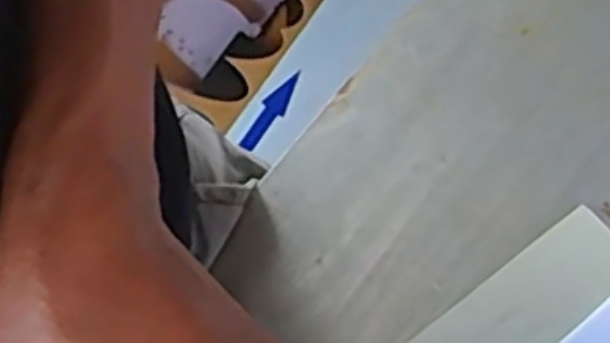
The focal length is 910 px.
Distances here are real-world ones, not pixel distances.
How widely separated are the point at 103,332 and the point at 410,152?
0.936ft

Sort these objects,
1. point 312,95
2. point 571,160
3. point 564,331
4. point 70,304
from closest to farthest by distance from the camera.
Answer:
point 70,304 → point 564,331 → point 571,160 → point 312,95

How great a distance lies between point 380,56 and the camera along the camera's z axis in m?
0.518

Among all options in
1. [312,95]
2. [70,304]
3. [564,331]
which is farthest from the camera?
[312,95]

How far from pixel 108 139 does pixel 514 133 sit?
0.954 ft

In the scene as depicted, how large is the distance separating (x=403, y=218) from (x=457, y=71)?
0.099m

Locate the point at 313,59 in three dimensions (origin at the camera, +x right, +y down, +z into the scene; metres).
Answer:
(0.014, -0.168, 1.372)

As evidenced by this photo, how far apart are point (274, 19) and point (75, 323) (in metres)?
1.194

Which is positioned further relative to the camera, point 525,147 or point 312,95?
point 312,95

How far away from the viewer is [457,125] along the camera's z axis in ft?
1.646

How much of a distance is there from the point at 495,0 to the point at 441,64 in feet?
0.179

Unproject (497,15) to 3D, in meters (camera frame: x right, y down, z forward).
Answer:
(0.113, -0.092, 0.533)

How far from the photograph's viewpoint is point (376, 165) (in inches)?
19.16

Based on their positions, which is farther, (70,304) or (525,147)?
(525,147)

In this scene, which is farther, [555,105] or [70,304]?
[555,105]

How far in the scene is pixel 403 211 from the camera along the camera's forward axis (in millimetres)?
473

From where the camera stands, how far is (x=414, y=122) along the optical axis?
50.1 cm

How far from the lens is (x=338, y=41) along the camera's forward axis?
138.7 cm

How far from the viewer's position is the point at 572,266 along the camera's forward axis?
17.71 inches

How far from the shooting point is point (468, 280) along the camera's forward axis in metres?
0.451

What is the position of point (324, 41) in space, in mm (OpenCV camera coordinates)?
(31, -195, 1382)

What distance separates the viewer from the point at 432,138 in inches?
19.57

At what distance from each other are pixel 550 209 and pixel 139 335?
11.50 inches
